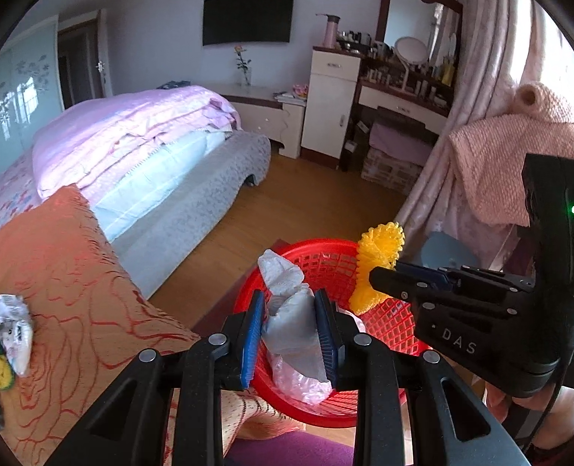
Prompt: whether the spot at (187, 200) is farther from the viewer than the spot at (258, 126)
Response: Nope

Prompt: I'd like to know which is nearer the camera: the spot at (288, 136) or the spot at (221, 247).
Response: spot at (221, 247)

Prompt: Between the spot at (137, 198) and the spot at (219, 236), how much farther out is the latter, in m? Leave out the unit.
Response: 0.342

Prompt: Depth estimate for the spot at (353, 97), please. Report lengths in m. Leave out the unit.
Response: 1.101

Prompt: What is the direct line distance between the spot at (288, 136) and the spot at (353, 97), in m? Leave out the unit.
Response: 0.524

